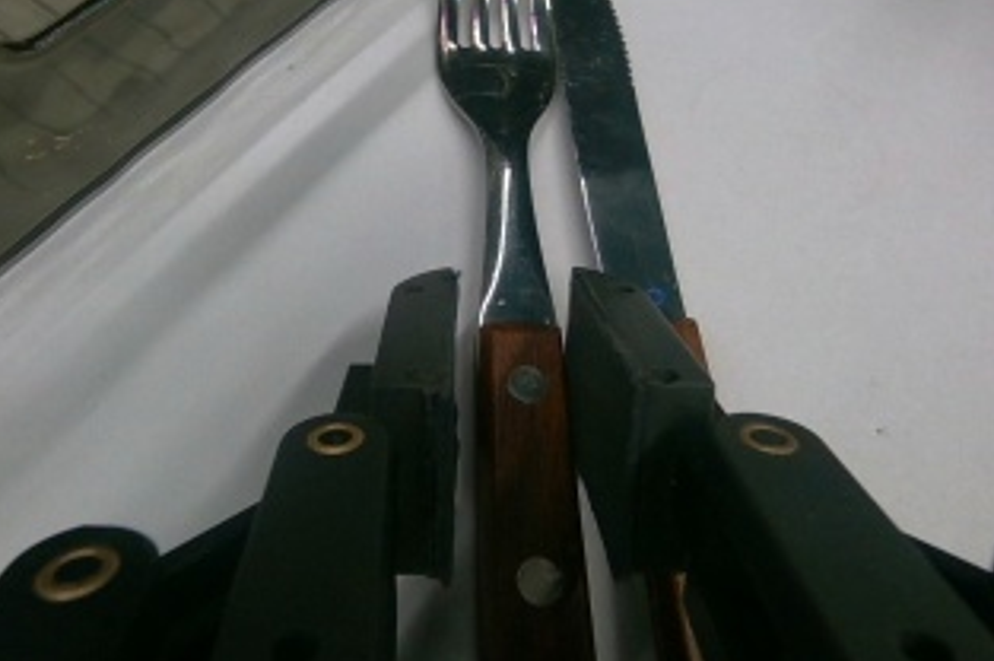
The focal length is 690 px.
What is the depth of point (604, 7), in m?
0.147
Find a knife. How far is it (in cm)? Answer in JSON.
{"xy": [620, 198], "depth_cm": 12.4}
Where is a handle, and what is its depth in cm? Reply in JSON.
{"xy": [531, 618], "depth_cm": 7.5}
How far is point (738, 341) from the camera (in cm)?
11.7
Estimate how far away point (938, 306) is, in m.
0.122
